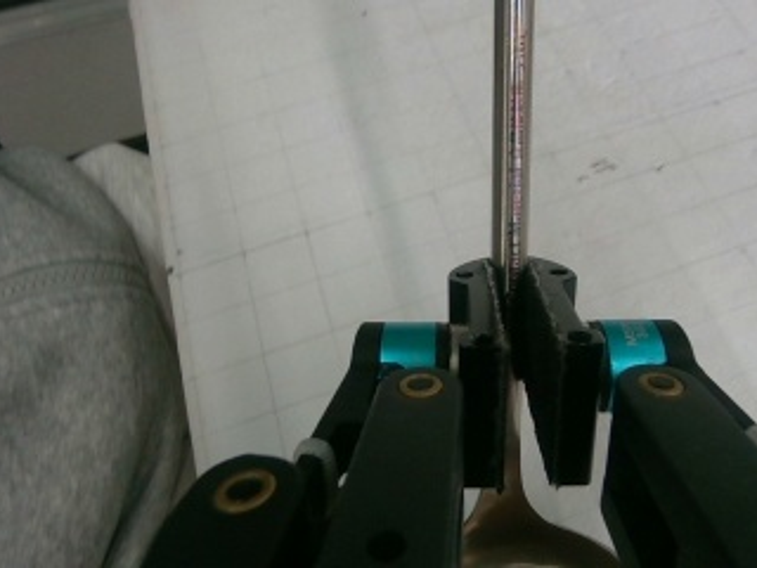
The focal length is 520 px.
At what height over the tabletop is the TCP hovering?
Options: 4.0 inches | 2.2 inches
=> 2.2 inches
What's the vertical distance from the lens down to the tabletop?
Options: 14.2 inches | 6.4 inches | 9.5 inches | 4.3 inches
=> 6.4 inches
